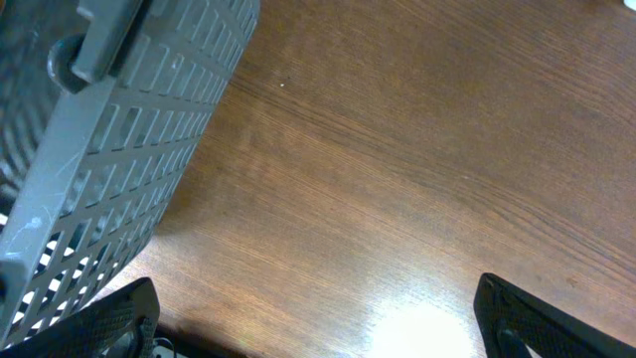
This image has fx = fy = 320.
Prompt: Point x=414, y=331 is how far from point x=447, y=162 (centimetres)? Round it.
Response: approximately 22 centimetres

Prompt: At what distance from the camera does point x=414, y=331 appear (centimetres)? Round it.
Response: approximately 42 centimetres

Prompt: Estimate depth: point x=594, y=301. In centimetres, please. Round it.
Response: approximately 41 centimetres

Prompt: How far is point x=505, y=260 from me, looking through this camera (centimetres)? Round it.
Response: approximately 40 centimetres

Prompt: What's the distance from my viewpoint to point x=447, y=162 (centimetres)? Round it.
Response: approximately 39 centimetres

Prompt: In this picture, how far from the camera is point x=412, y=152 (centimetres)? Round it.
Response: approximately 39 centimetres

